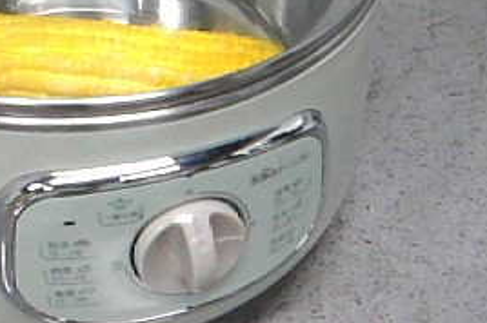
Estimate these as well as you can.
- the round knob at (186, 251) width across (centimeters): 3.9
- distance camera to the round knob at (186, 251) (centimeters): 28.6
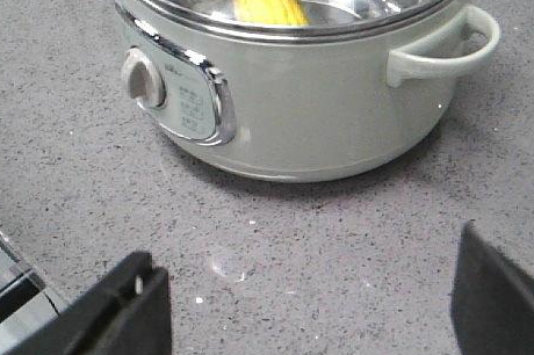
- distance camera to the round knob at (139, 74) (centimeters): 35.1
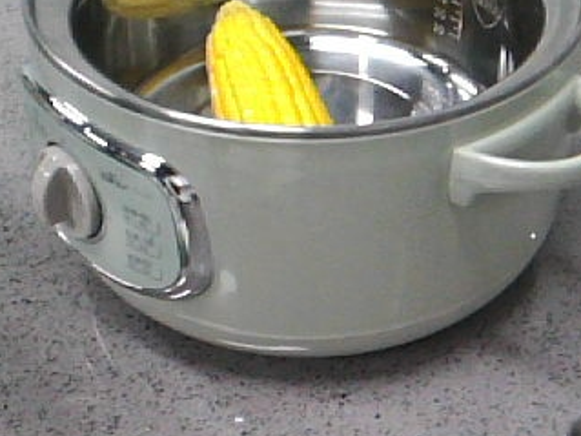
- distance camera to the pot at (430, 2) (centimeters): 46.3
